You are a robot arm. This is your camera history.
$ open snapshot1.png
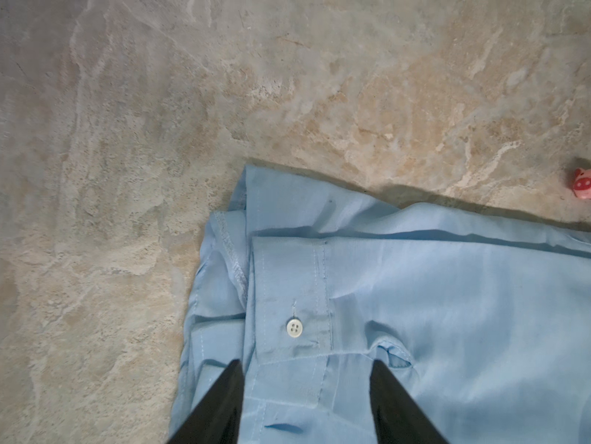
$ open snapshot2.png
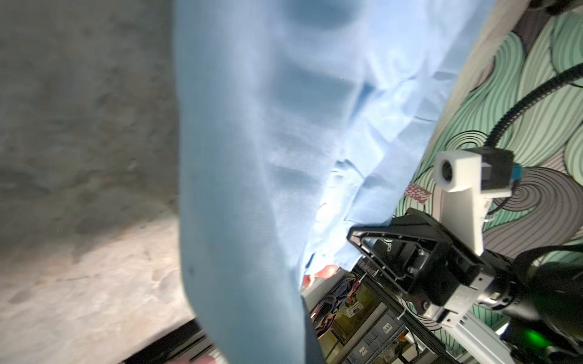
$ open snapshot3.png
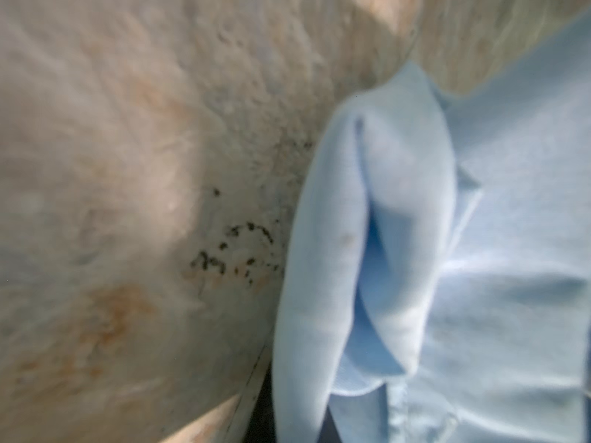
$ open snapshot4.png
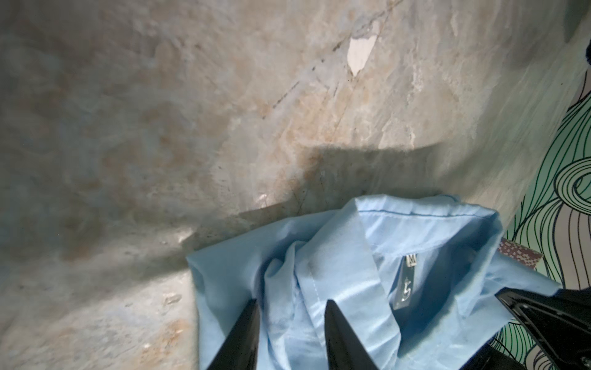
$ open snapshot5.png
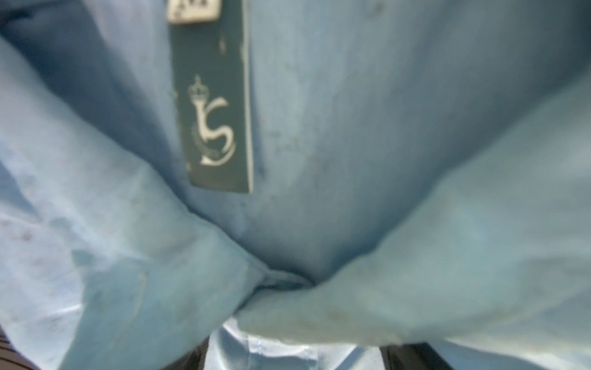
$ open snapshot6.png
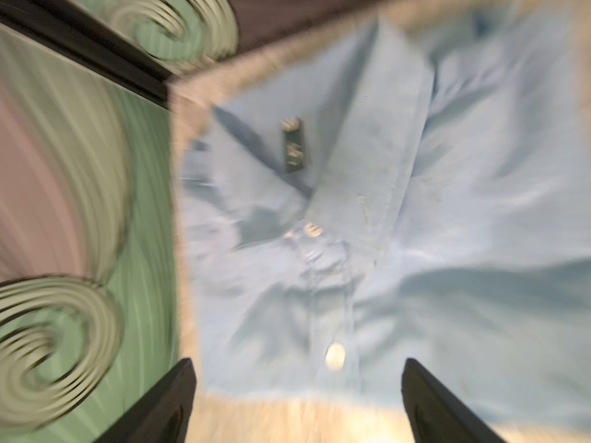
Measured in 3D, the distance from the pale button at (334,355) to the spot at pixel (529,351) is 9.8 cm.
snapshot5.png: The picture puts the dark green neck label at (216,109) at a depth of 6.7 cm.
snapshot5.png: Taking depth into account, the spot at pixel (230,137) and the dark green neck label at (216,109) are 0.9 cm apart.
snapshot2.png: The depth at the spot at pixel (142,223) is 8.2 cm.
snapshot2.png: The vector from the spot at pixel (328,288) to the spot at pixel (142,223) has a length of 60.0 cm.
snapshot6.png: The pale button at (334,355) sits 15.4 cm from the camera.
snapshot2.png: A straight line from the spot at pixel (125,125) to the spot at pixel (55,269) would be 5.3 cm long.
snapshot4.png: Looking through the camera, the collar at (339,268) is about 10.5 cm away.
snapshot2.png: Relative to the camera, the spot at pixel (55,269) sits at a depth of 6.8 cm.
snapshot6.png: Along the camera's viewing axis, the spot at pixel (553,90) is 12.0 cm out.
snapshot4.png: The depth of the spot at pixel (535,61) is 22.4 cm.
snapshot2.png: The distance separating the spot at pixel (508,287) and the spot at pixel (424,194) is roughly 42.6 cm.
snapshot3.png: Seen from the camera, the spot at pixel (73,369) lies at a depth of 4.8 cm.
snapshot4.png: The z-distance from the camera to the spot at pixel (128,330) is 9.1 cm.
